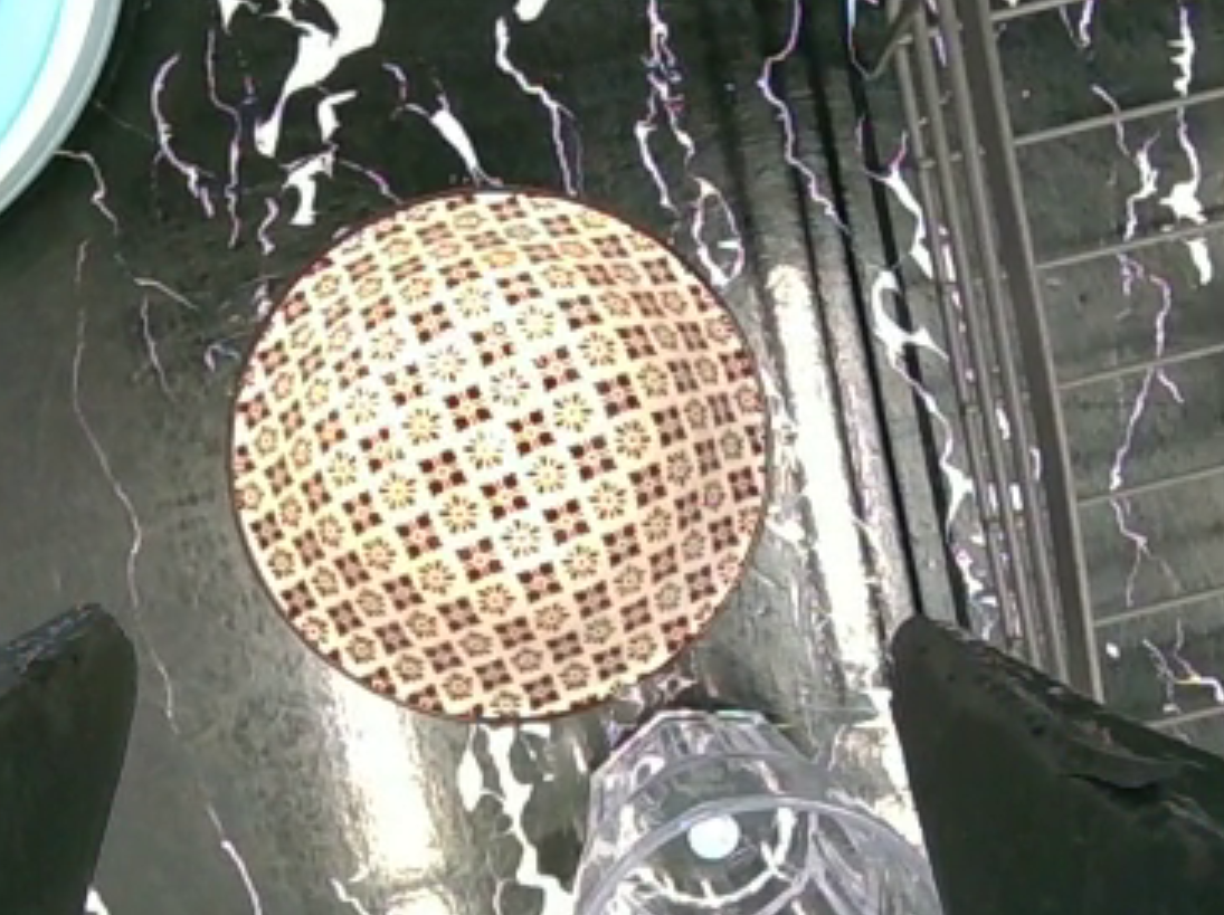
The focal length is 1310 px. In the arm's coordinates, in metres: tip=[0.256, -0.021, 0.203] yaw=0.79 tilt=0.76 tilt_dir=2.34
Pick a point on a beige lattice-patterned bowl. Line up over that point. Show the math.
Beige lattice-patterned bowl: pixel (504, 417)
Where the gripper would land: (511, 504)
Gap right in the picture ~ -0.001 m
Gap up in the picture ~ 0.017 m
Picture right, in the arm's axes = (cos(yaw), sin(yaw)) = (cos(0.79), sin(0.79)) = (0.704, 0.710)
Picture up, in the arm's axes = (-sin(yaw), cos(yaw)) = (-0.710, 0.704)
Move = gap right * picture right + gap up * picture up = -0.001 * (0.704, 0.710) + 0.017 * (-0.710, 0.704) = (-0.013, 0.011) m
Goal = tip + move = (0.256, -0.021) + (-0.013, 0.011) = (0.243, -0.010) m
Distance to move = sqrt((-0.013)**2 + 0.011**2) = 0.017 m
Lined up before moving (within 0.02 m)? 0.017 < 0.02, so yes
